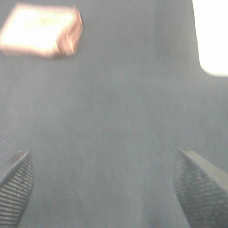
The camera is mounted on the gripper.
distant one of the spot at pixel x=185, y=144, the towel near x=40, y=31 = The towel near x=40, y=31
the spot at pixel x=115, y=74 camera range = 47.0 cm
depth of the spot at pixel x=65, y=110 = 43.1 cm
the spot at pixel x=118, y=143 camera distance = 39.1 cm
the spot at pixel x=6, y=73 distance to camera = 48.9 cm
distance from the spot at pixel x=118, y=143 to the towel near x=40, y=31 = 30.8 cm
